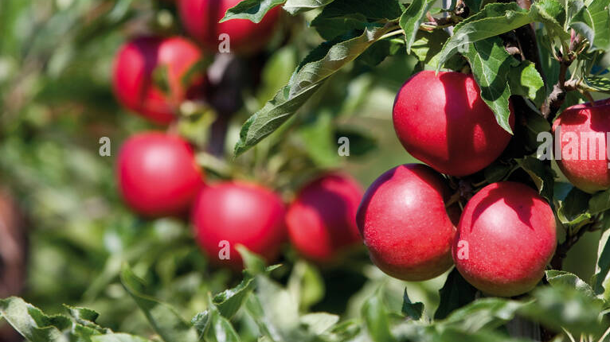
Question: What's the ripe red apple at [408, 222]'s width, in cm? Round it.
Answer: I'd estimate 7 centimeters.

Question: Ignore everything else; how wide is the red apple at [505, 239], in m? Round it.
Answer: Maybe 0.07 meters.

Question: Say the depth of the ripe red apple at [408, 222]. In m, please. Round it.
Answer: Maybe 0.99 meters.

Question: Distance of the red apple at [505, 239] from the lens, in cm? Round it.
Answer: Approximately 95 centimeters.

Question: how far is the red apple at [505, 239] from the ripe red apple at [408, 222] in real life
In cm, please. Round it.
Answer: roughly 7 centimeters

